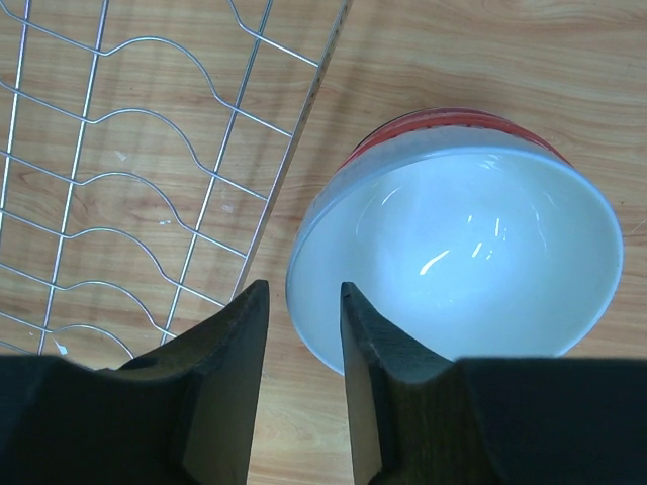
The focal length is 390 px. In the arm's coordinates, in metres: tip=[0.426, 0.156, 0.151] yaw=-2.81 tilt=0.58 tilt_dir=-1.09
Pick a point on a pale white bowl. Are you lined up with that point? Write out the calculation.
Pale white bowl: pixel (477, 239)
Spot straight below the gripper: (304, 287)
Offset right in the picture ≈ 0.074 m
Offset up in the picture ≈ 0.010 m
Picture right, in the arm's axes = (cos(yaw), sin(yaw)) = (cos(-2.81), sin(-2.81)) = (-0.946, -0.326)
Picture up, in the arm's axes = (-sin(yaw), cos(yaw)) = (0.326, -0.946)
Move = offset right × picture right + offset up × picture up = 0.074 × (-0.946, -0.326) + 0.010 × (0.326, -0.946) = (-0.067, -0.034) m
Target = tip + move = (0.426, 0.156) + (-0.067, -0.034) = (0.359, 0.122) m
Length of the move = √((-0.067)² + (-0.034)²) = 0.075 m
Lined up (within 0.02 m)? 0.075 ≥ 0.02, so no
